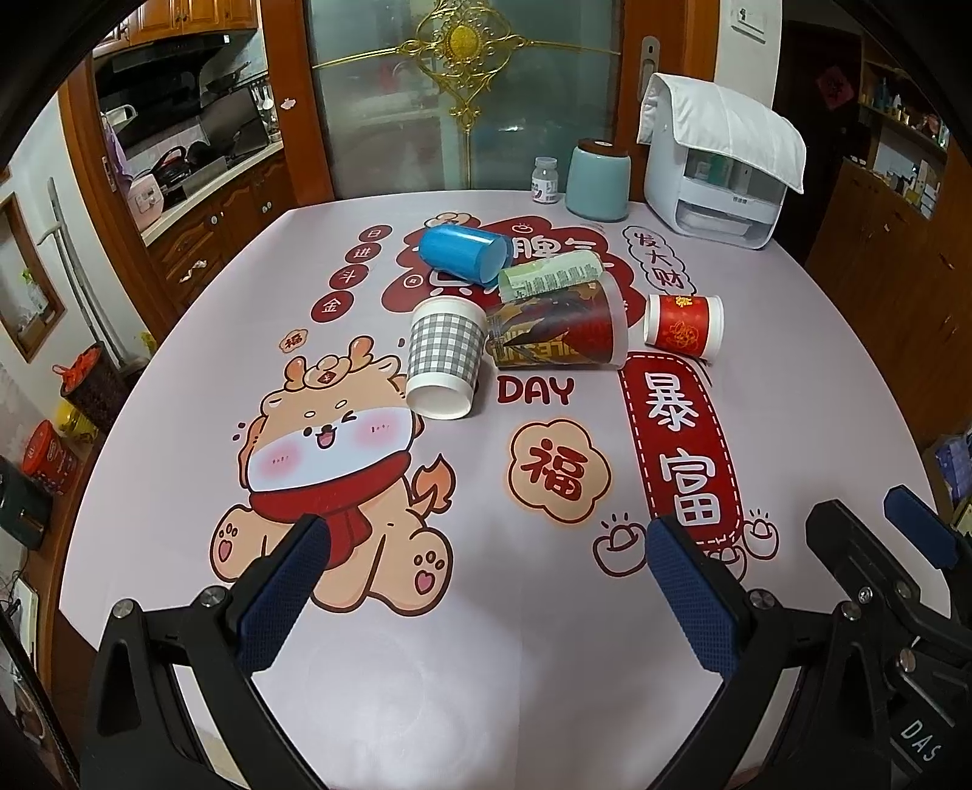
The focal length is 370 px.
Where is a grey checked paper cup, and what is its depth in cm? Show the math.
Pixel: (447, 341)
Endpoints: (439, 419), (451, 296)
Apparent span = sqrt((451 - 439)**2 + (419 - 296)**2) = 124 px
Actual span ~ 10.3 cm
Distance from the camera = focal length * actual span / apparent span = 370 * 10.3 / 124 = 30.7 cm
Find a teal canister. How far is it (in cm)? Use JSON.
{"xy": [599, 177], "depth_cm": 50.0}
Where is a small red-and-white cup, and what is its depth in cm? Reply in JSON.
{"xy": [683, 324], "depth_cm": 32.4}
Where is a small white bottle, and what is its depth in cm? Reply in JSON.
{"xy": [545, 177], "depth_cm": 57.2}
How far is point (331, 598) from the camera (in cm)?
22.6
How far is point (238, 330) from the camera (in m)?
0.41
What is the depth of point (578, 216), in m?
0.58
